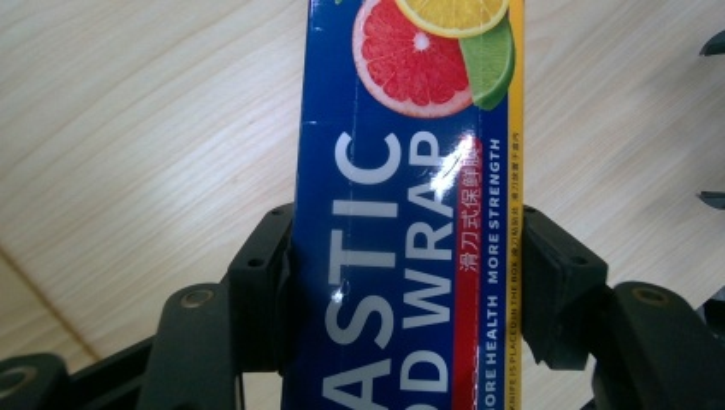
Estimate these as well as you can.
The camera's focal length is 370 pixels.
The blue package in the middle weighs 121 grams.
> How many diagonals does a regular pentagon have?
A regular pentagon has five diagonals.
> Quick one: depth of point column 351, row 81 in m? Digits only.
0.087
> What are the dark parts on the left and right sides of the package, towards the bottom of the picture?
Black gripper fingers
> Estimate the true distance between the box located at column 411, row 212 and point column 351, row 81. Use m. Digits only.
0.034
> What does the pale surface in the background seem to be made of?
It seems to be made of light wood or a wood-look laminate.
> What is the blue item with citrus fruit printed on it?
A box of plastic food wrap
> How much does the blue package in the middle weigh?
The blue package weighs 121 grams.
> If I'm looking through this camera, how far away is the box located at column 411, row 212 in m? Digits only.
0.083
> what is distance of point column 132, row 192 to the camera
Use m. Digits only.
0.219
